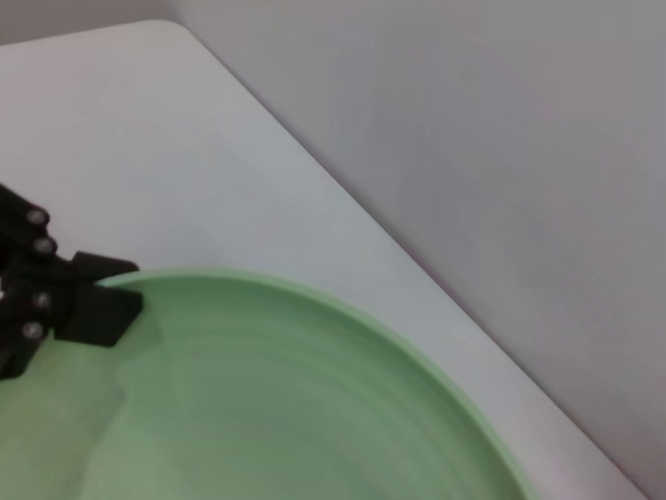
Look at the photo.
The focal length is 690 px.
Could you estimate how far point (454, 185) is from the camera?
Answer: Close to 16.7 inches.
how far is it point (467, 133) to point (436, 145)
Answer: 1.1 inches or so.
Point (436, 145) is how far from the camera?
Answer: It's about 16.6 inches away.
Depth-wise, which is further back, point (632, 101) or point (552, 273)?
Answer: I think point (552, 273).
